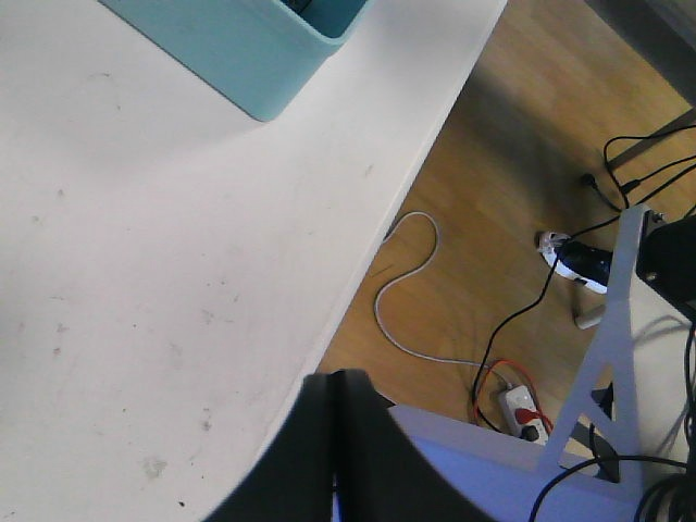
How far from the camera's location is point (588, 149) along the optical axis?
1673 millimetres

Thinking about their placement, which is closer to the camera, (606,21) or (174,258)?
(174,258)

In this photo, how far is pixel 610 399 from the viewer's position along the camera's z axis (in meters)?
0.451

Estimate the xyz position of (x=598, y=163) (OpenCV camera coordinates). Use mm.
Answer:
(781, -228, 1676)

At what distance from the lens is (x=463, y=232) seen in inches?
52.71

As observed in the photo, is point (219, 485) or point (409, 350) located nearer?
point (219, 485)

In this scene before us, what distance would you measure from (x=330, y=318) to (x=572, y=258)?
4.045ft

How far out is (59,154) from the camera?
298 mm

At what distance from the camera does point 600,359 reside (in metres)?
0.451

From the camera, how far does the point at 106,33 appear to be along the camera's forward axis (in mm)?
332

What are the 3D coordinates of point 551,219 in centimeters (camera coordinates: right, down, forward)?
(57.1, -5.0, 150.3)

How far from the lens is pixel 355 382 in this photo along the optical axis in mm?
96

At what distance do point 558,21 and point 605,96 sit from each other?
0.969 ft

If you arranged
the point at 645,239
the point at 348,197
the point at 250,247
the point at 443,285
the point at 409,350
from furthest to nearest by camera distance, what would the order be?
the point at 443,285 → the point at 409,350 → the point at 645,239 → the point at 348,197 → the point at 250,247

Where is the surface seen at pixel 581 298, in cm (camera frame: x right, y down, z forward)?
(63.7, 16.9, 146.9)

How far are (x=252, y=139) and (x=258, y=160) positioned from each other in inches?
0.60

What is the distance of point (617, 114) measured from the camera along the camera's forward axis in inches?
70.84

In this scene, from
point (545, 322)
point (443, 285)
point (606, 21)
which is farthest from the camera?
point (545, 322)

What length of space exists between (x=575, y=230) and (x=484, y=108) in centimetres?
43.6

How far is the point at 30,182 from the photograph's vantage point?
287mm

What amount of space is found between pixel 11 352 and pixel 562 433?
1.346 ft

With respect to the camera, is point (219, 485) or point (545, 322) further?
point (545, 322)

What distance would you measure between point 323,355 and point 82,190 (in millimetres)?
170
